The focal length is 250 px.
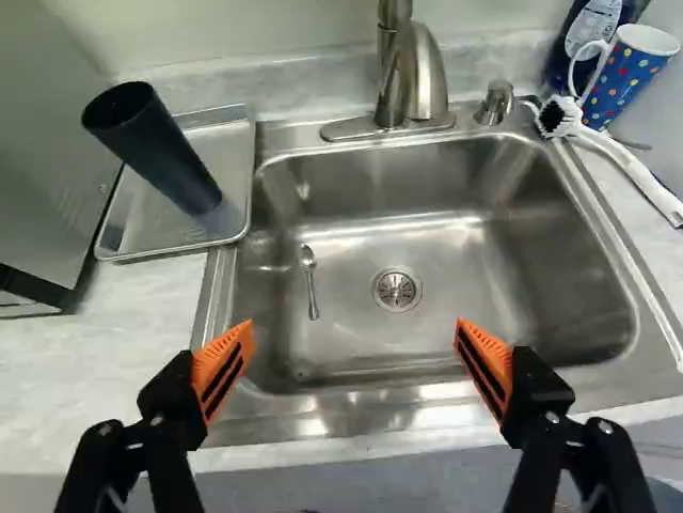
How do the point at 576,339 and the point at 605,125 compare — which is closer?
the point at 576,339

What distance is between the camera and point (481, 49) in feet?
1.502

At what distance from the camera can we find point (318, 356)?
516 millimetres

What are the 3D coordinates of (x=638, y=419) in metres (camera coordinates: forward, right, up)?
(0.275, 0.326, -0.174)

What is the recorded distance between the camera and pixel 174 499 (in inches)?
3.08

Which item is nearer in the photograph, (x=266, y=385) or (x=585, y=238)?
(x=266, y=385)

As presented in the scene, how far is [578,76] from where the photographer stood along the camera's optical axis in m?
0.432

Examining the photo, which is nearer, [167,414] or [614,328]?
[167,414]

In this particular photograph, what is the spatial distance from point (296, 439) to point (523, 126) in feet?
2.053

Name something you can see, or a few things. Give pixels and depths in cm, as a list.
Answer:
- faucet (415, 79): 23.7 cm
- white brush (629, 167): 40.3 cm
- dotted blue mug (624, 79): 36.8 cm
- metal tray (217, 140): 50.2 cm
- spoon (311, 280): 59.0 cm

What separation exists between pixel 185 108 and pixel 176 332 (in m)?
0.441

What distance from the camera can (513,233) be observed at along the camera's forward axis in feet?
1.811

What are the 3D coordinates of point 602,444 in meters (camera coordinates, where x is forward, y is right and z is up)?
(0.092, 0.094, -0.067)

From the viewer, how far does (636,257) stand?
35.1 centimetres

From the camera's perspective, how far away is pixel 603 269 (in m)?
0.358

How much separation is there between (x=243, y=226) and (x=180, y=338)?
0.174 m

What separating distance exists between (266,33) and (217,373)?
0.552 meters

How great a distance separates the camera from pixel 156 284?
37.4 centimetres
